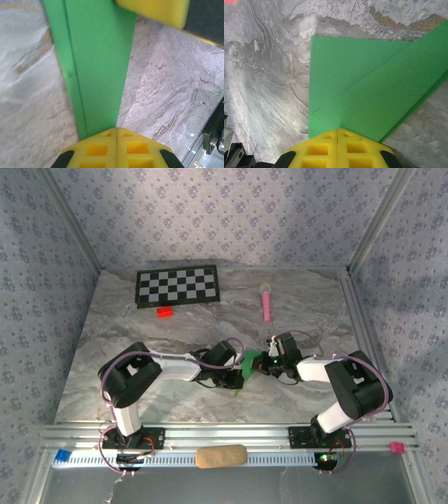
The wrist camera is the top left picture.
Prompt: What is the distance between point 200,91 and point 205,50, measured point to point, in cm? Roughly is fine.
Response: 5 cm

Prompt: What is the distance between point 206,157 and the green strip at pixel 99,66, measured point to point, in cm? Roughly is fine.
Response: 32 cm

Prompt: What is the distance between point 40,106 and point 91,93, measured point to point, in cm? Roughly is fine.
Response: 3 cm

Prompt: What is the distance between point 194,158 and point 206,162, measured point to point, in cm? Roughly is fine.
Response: 9 cm

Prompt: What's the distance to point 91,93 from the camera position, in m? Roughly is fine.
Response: 0.08 m

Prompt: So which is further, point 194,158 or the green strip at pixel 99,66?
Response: point 194,158

